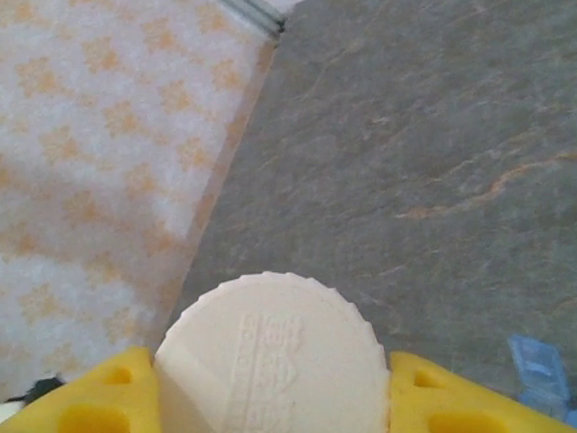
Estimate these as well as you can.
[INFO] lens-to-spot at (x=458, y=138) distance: 44.4 centimetres
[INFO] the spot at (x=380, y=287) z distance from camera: 45.4 centimetres
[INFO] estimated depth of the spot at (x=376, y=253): 47.1 centimetres
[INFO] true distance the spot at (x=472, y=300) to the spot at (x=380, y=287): 9.2 centimetres
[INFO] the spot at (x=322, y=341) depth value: 8.2 centimetres
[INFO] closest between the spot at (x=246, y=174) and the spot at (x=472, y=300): the spot at (x=472, y=300)
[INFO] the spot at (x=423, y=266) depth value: 42.4 centimetres
